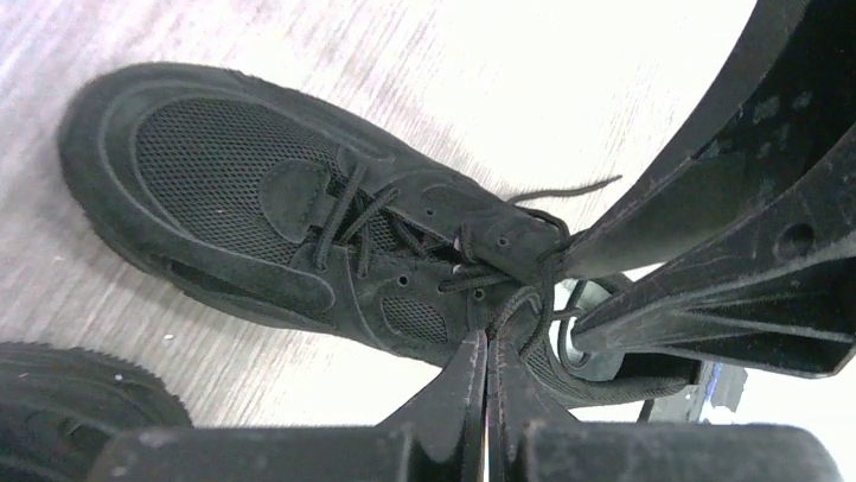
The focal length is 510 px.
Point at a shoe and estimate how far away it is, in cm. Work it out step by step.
Pixel: (250, 194)
Endpoints: (60, 129), (551, 306)
Apparent span = √((551 − 60)² + (306 − 129)²) = 522 px
Real span ≈ 17.7 cm
Depth = focal length × real span / apparent span = 510 × 17.7 / 522 = 17.3 cm
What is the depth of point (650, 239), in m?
0.176
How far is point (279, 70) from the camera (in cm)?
24.2
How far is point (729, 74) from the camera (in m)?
0.140
